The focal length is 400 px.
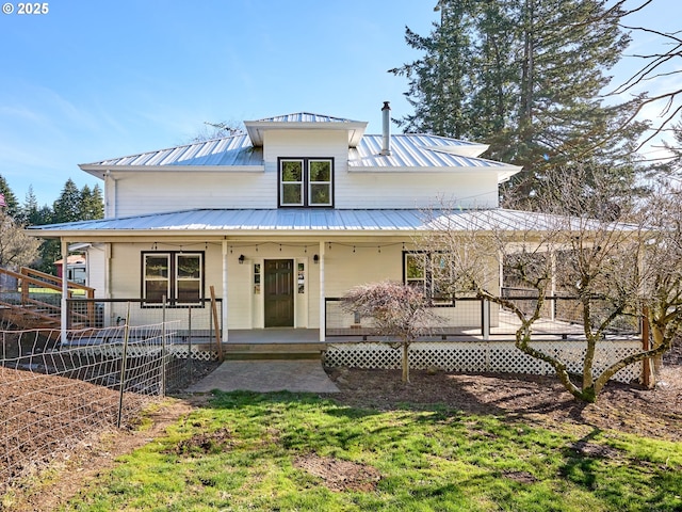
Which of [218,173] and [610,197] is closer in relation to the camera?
[610,197]

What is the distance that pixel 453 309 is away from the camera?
12047 millimetres

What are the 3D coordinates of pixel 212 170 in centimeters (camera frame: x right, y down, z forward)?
(-396, -264, 1238)

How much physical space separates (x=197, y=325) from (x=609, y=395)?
10.4 meters

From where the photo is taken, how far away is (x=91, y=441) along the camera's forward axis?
4871mm

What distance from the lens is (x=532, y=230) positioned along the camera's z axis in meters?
8.73

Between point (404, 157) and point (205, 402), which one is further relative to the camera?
point (404, 157)

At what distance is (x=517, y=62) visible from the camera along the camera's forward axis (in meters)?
26.4

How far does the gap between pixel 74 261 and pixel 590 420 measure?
55142mm

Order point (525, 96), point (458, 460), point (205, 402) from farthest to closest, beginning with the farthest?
point (525, 96) > point (205, 402) > point (458, 460)

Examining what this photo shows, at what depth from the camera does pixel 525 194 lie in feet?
81.9

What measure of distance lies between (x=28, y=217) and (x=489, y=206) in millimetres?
62892

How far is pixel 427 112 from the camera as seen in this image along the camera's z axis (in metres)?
28.5

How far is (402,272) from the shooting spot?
12.2 meters

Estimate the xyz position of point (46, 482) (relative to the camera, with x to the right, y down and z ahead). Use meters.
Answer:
(-2.87, 2.21, 3.91)

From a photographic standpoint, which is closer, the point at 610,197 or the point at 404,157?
the point at 610,197

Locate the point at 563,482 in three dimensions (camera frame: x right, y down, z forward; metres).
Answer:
(2.44, 2.49, 4.41)

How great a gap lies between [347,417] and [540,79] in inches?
1073

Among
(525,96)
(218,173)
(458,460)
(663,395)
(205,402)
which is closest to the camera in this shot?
(458,460)

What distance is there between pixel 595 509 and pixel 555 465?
91cm

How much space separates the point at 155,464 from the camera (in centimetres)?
443

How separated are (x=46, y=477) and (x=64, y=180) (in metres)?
66.3

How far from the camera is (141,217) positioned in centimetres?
1166
